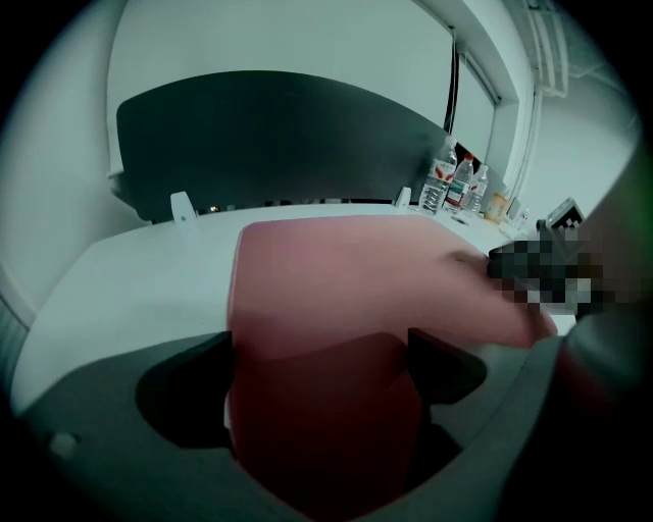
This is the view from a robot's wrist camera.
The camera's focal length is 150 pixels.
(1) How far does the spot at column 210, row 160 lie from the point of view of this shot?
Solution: 204mm
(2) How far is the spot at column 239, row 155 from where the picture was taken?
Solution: 219mm
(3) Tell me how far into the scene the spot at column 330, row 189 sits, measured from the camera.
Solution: 324mm
